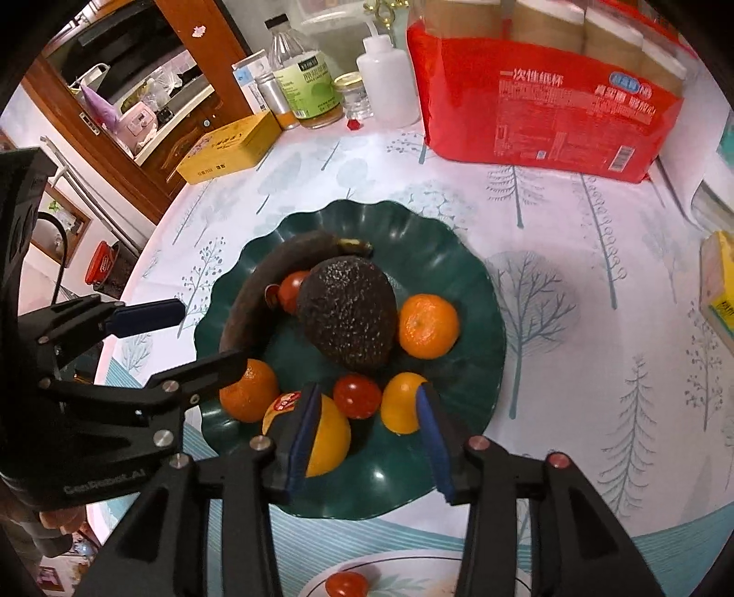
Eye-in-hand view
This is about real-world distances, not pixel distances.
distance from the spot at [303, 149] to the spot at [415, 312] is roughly 0.307 m
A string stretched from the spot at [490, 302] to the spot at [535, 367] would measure 0.057 m.
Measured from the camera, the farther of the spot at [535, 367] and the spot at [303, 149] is the spot at [303, 149].
